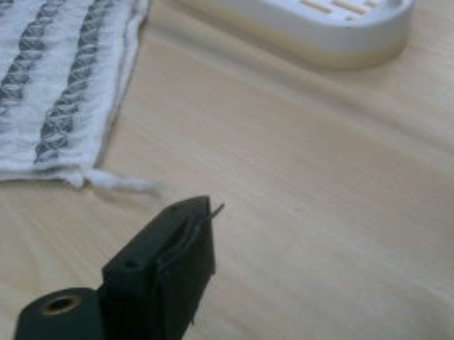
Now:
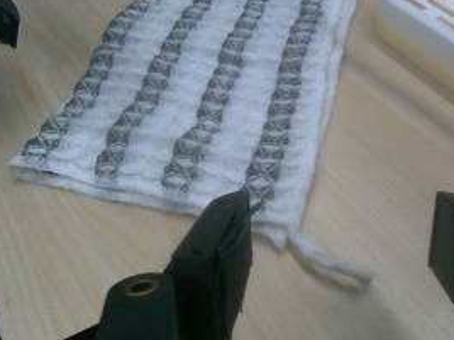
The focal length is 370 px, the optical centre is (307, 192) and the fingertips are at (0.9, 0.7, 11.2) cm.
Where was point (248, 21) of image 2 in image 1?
[49, 9]
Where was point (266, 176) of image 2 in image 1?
[61, 130]
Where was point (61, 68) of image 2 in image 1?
out of view
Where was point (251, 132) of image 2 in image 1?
[50, 100]
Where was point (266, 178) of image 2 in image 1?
[61, 132]
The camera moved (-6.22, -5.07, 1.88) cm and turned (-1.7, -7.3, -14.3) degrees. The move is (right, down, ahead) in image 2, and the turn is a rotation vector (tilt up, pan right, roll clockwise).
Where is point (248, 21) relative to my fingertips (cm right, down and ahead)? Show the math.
Match in image 1: (49, 9)
Lens distortion: small
Corrected for the turn = (49, 9) rotated by (1.7, 7.3, 14.3) degrees = (160, -42)
Parallax in x = 160 - 248 = -88 px
Pixels from centre = 160 - 307 = -147 px
Depth = (focal length × move right - pixels from centre × move ahead) / parallax = (370 × (-6.22) - (-147) × 1.88) / (-88) = (-2301.4 - (-276.36)) / (-88) = -2025.04 / (-88) = 23.0 cm
Right of the camera ≈ -3.7 cm
Down from the camera ≈ -10.8 cm
Offset = (right, down, depth) - fingertips = (-3.7, -10.8, 23.0) - (0.9, 0.7, 11.2) = (-4.6, -11.5, 11.8) cm
Would closing now pinch that exact spot? no
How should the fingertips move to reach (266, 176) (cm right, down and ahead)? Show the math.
Match in image 1: (61, 130)
Lens distortion: small
Corrected for the turn = (61, 130) rotated by (1.7, 7.3, 14.3) degrees = (144, 74)
Parallax in x = 144 - 266 = -122 px
Pixels from centre = 144 - 307 = -163 px
Depth = (focal length × move right - pixels from centre × move ahead) / parallax = (370 × (-6.22) - (-163) × 1.88) / (-122) = (-2301.4 - (-306.44)) / (-122) = -1994.96 / (-122) = 16.4 cm
Right of the camera = (x - centre x) × depth / focal length = (266 - 307) × 16.4 / 370 = -1.8 cm
Down from the camera = (y - centre y) × depth / focal length = (176 - 192) × 16.4 / 370 = -0.7 cm
Offset = (right, down, depth) - fingertips = (-1.8, -0.7, 16.4) - (0.9, 0.7, 11.2) = (-2.7, -1.4, 5.2) cm
Would closing now pinch that exact spot? no
